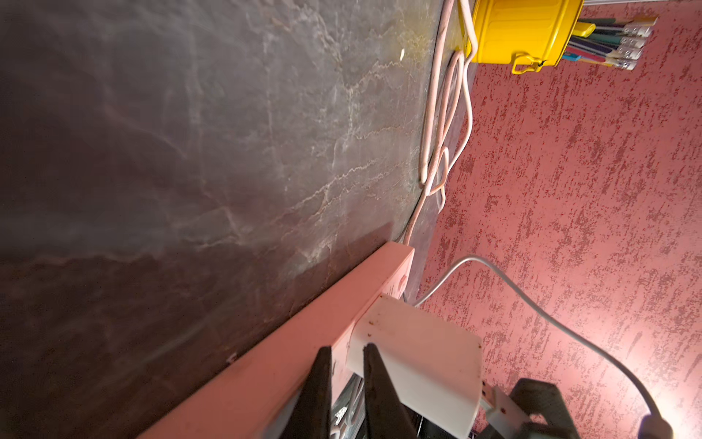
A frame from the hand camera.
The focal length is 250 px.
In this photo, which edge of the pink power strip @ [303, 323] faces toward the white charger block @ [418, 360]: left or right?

right

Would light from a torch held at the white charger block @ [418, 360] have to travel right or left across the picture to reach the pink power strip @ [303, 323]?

left

